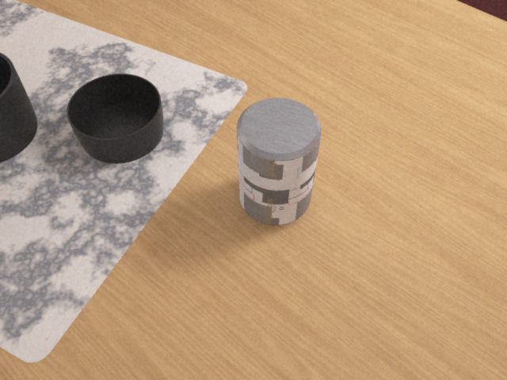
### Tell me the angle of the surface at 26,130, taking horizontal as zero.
87°

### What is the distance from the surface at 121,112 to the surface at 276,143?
247 millimetres

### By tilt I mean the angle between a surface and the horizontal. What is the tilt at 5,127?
88°

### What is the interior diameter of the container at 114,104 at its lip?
97 millimetres

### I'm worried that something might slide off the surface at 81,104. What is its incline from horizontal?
87°

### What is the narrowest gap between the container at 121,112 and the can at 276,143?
108 millimetres

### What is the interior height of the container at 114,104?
40 millimetres

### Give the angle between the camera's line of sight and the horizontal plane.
54°

